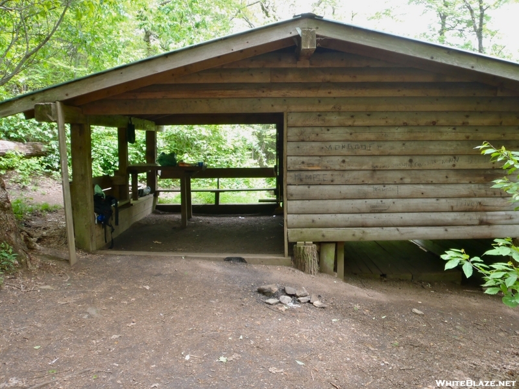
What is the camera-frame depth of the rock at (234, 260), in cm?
592.2
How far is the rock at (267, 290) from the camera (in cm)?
482.0
